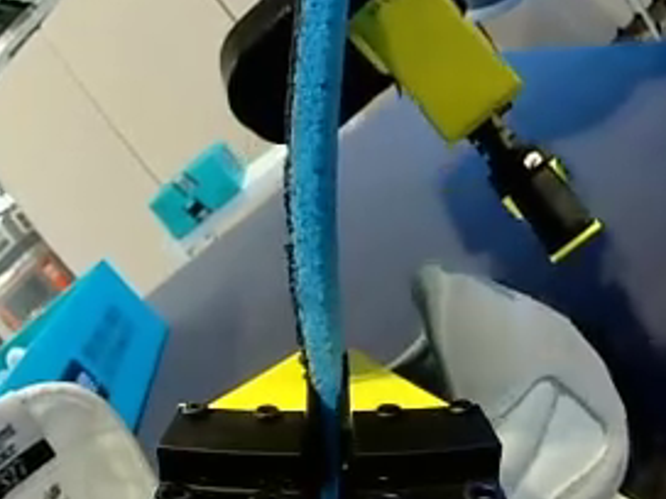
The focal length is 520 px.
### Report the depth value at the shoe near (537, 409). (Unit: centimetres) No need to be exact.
About 12 cm.

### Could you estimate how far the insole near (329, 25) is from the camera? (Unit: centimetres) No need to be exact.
About 8 cm.

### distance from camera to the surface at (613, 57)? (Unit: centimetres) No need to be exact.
About 43 cm.

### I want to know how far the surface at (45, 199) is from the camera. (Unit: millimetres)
About 2411 mm.

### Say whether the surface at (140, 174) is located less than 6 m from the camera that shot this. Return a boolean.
True

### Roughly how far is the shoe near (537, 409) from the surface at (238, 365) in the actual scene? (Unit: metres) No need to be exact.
About 0.39 m.

